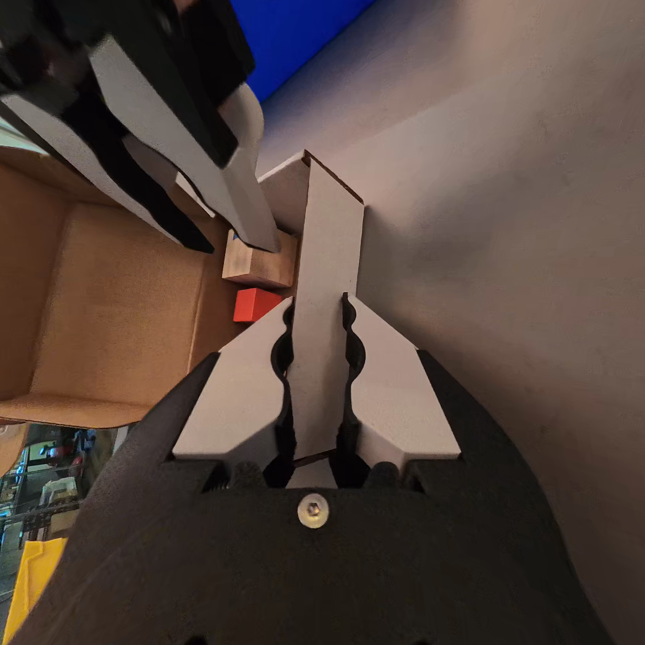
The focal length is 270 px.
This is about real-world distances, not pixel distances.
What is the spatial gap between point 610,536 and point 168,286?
25.3cm

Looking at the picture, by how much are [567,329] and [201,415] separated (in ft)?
0.413

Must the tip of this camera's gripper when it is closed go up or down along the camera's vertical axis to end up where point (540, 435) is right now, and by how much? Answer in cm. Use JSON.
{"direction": "down", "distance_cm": 5.5}

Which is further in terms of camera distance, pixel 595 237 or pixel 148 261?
pixel 148 261

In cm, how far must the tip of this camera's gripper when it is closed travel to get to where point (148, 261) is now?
14.3

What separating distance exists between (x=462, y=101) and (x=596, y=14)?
1.96 inches

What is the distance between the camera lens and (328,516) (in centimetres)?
5.0

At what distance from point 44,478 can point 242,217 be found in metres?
5.985

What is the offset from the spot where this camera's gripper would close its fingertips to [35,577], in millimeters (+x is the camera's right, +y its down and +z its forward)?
(-233, 222, 67)

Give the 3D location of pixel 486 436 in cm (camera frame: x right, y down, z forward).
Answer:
(4.1, 2.8, 6.7)

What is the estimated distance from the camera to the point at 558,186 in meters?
0.107

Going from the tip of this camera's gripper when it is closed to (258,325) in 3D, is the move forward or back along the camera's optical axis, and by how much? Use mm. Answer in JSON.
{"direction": "back", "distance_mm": 44}

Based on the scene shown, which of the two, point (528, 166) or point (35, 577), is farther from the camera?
point (35, 577)

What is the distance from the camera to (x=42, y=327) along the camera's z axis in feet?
0.634

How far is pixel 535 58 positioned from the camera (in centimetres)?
12.0

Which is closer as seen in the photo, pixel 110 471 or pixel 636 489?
pixel 110 471

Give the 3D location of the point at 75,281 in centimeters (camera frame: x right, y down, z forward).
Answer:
(-18.1, -3.0, 19.9)

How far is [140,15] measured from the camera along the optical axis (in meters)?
0.067

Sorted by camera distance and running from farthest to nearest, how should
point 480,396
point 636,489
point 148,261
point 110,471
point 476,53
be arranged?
point 148,261, point 476,53, point 480,396, point 636,489, point 110,471

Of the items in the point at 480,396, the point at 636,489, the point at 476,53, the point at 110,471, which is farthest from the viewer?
the point at 476,53

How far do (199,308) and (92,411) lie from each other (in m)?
0.091

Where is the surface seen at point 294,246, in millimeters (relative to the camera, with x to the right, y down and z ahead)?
(-22, -58, 205)

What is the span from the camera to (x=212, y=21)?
0.307 feet

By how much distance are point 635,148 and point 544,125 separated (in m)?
0.034

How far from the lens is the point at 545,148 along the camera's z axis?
11.2 cm

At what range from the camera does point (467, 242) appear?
0.417 ft

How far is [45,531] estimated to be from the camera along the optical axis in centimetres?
292.3
